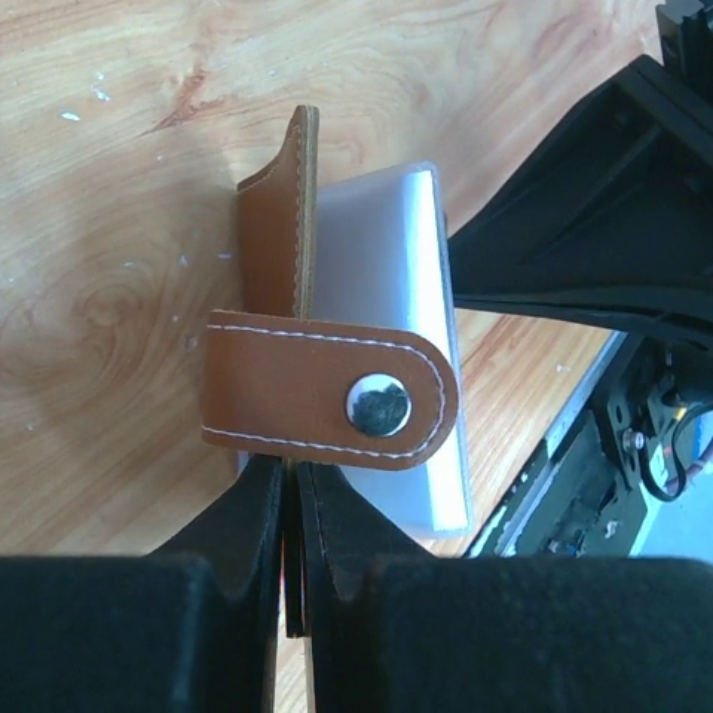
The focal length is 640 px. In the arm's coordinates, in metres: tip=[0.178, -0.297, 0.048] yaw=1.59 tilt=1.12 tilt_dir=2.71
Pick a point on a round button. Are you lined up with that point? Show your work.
Round button: pixel (378, 404)
Where the gripper would land if it went straight down: (197, 434)
Offset right in the picture ≈ -0.028 m, after correcting for the viewing angle (in raw pixels, the point is right of the landing spot)
Offset up in the picture ≈ 0.009 m
Picture right, in the arm's axes = (cos(yaw), sin(yaw)) = (cos(1.59), sin(1.59)) = (-0.019, 1.000)
Picture up, in the arm's axes = (-sin(yaw), cos(yaw)) = (-1.000, -0.019)
Move = offset right * picture right + offset up * picture up = -0.028 * (-0.019, 1.000) + 0.009 * (-1.000, -0.019) = (-0.008, -0.028) m
Target = tip + move = (0.178, -0.297) + (-0.008, -0.028) = (0.170, -0.325) m
Distance to move = sqrt((-0.008)^2 + (-0.028)^2) = 0.029 m
Lined up (within 0.02 m)? 0.029 >= 0.02, so no
